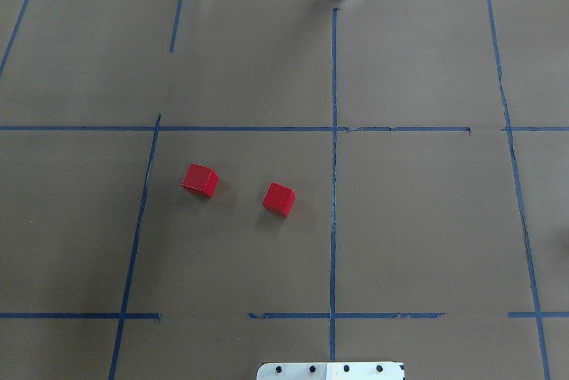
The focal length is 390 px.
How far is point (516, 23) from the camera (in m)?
1.013
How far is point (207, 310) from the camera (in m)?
0.761
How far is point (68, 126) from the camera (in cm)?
89.6
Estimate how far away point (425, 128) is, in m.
0.901
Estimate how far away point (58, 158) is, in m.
0.864
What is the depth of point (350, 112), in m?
0.913
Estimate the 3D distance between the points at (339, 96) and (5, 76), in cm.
79.4
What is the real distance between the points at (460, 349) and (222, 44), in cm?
86.5
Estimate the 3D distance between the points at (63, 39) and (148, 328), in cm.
74.2
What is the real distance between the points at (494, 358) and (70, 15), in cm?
126.2
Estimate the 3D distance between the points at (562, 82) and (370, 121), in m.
0.475
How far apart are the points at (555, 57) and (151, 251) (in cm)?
103.1
